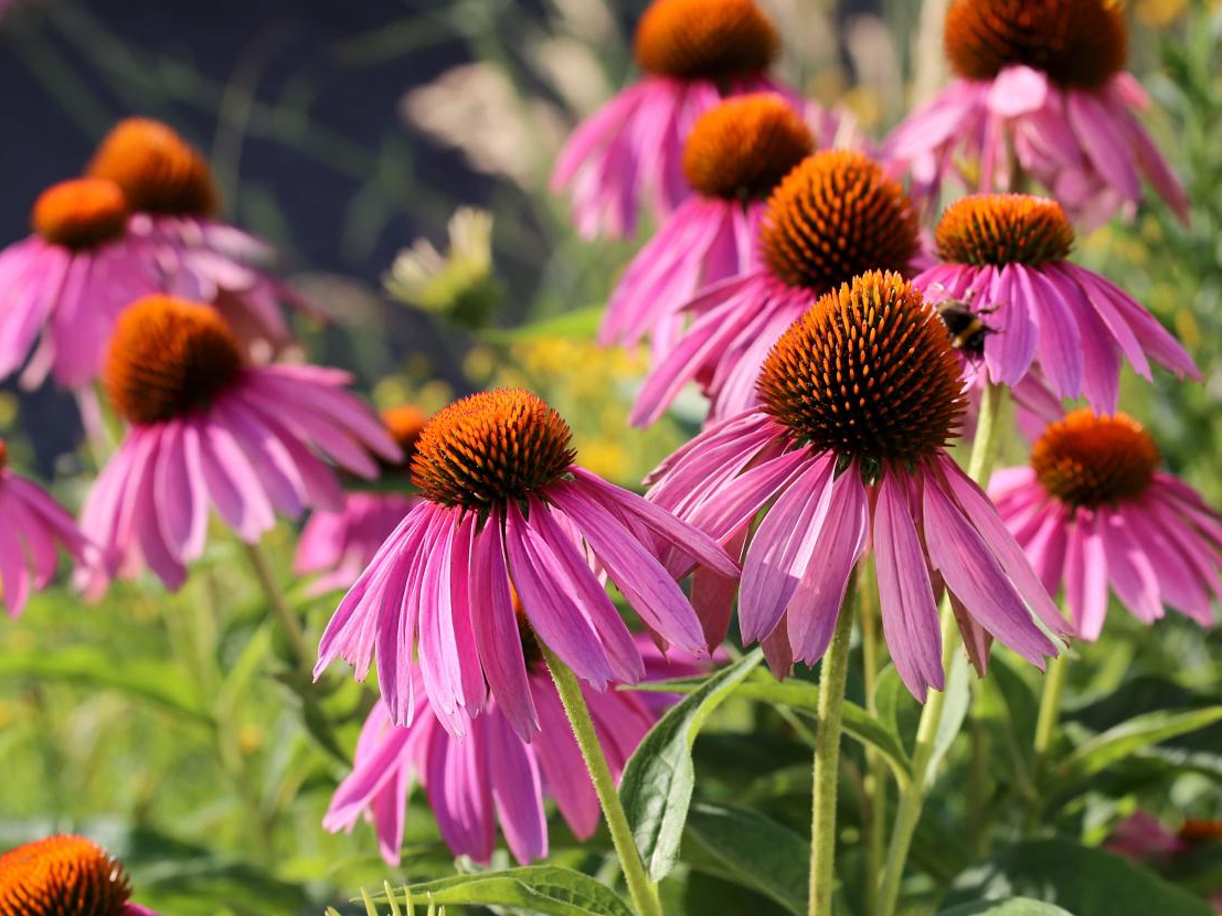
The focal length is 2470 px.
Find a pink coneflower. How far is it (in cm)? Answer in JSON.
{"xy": [860, 491], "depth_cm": 40.1}
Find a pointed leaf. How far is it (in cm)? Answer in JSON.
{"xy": [672, 767], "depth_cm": 42.4}
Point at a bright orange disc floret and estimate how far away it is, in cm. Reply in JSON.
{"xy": [867, 374], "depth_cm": 39.7}
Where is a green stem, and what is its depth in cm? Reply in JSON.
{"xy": [871, 756], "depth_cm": 48.2}
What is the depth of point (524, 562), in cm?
40.6
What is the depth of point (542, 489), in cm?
41.6
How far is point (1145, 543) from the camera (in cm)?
49.9
